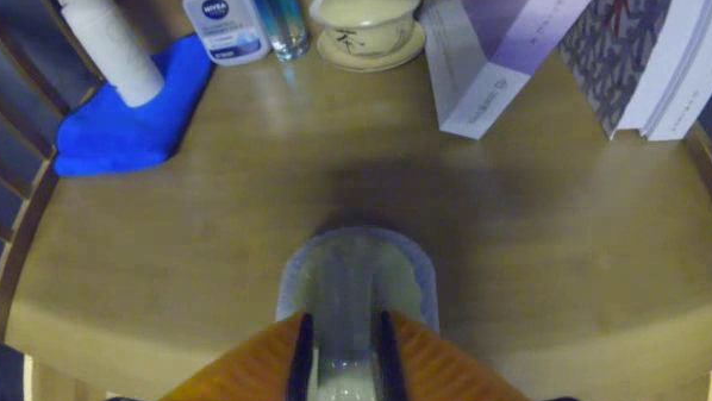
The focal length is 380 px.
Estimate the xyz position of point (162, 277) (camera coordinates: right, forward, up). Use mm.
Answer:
(-117, 208, -56)

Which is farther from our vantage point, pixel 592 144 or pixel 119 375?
pixel 592 144

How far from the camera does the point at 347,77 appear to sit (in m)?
0.28

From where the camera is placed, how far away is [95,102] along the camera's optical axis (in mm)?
288

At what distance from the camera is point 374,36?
0.800 feet

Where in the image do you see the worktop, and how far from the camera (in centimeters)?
(559, 256), 17.7 centimeters

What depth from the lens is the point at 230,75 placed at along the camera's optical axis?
310 mm

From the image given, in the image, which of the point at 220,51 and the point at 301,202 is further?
the point at 220,51

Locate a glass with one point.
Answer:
(354, 302)

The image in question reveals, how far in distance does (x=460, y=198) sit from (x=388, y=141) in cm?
6.4

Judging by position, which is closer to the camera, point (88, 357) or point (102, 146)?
point (88, 357)

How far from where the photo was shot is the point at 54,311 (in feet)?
0.66

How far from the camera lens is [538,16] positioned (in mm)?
136

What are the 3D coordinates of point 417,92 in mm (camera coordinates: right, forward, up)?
(44, 259, 87)

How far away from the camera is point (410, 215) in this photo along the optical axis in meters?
0.21

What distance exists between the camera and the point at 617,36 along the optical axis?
0.546 feet

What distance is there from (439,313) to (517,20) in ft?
0.52

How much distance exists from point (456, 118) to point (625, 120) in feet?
0.37

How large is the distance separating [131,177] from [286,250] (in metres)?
0.15
